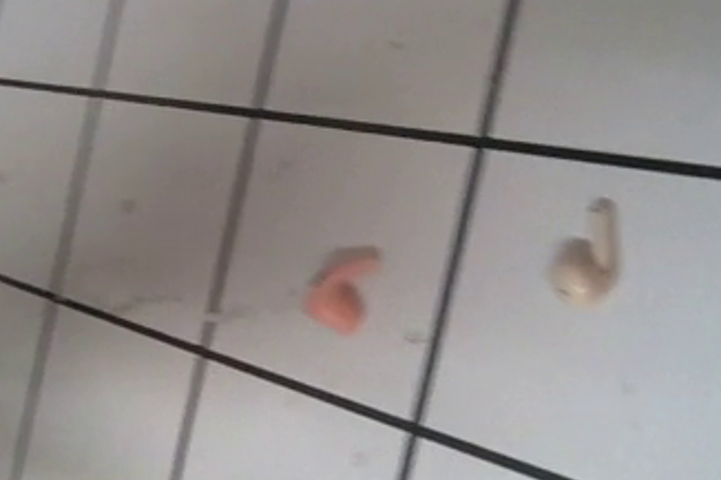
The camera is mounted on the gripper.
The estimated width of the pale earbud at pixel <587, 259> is 0.7 in.
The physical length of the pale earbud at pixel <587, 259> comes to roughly 1.0 in.
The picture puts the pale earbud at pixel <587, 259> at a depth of 10.6 in.
